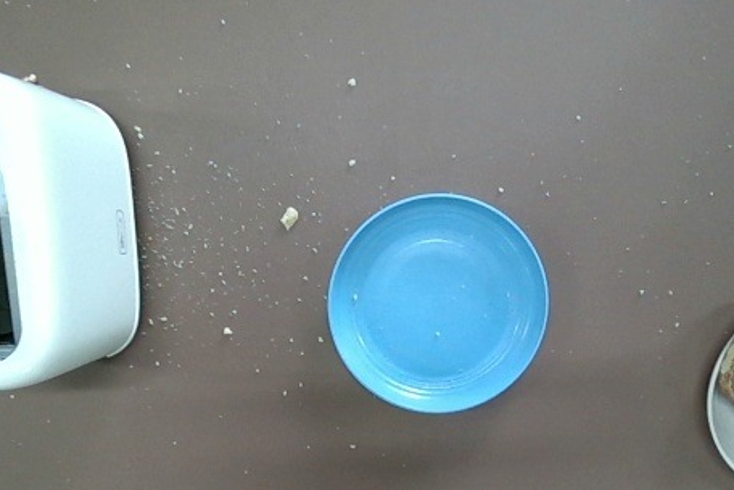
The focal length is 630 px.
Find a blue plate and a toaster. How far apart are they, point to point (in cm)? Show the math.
Blue plate: pixel (438, 289), depth ≈ 57.5 cm
Toaster: pixel (23, 163), depth ≈ 41.5 cm
Difference in the image plane ≈ 30.3 cm
Depth difference = 57.5 - 41.5 = 16.0 cm
Total distance = √(difference in the image plane² + depth difference²) = √(30.3² + 16.0²) = 34.3 cm
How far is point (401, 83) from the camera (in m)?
0.55
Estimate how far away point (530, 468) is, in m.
0.61
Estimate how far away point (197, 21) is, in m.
0.55
